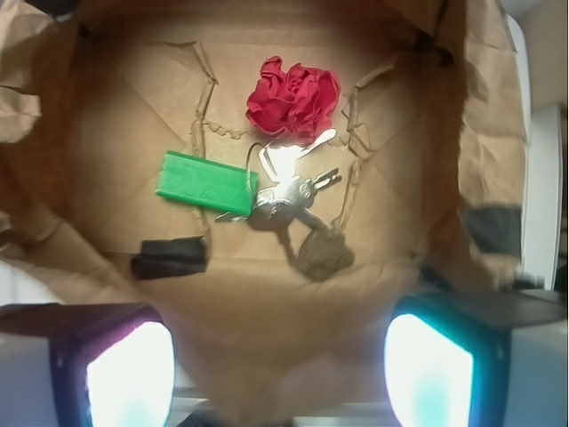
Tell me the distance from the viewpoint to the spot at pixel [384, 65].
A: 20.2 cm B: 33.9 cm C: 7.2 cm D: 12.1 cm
A
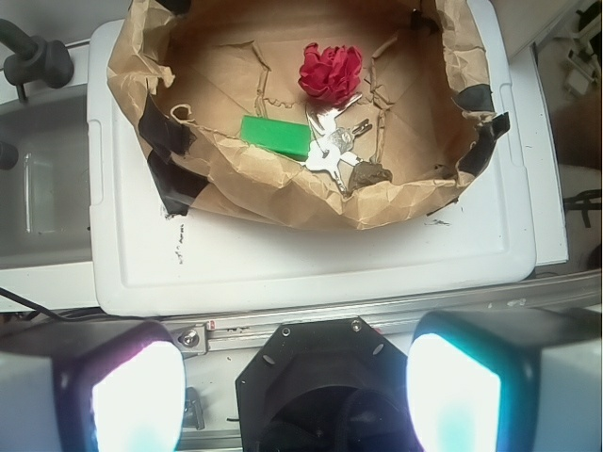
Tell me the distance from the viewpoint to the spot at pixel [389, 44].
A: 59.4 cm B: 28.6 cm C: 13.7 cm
B
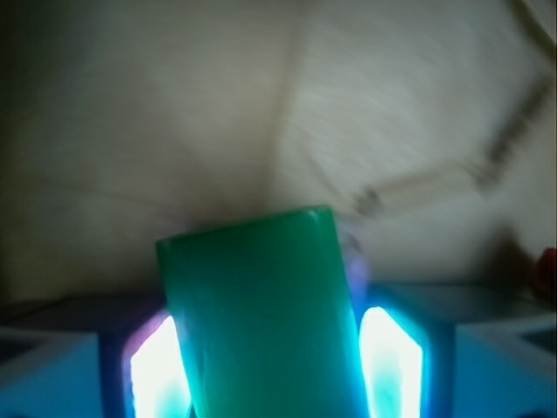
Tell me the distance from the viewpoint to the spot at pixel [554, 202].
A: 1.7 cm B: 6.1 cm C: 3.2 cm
B
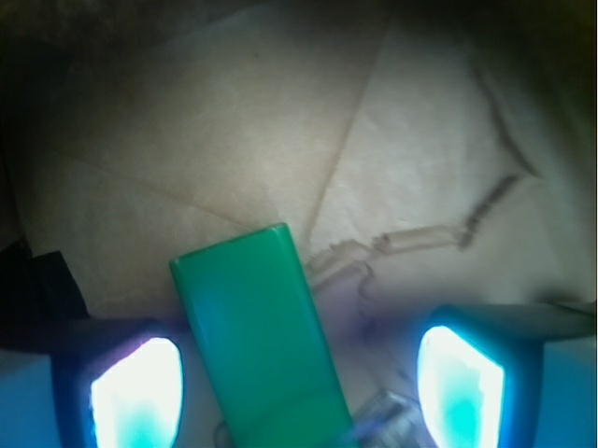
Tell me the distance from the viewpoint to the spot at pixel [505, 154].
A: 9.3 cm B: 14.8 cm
A
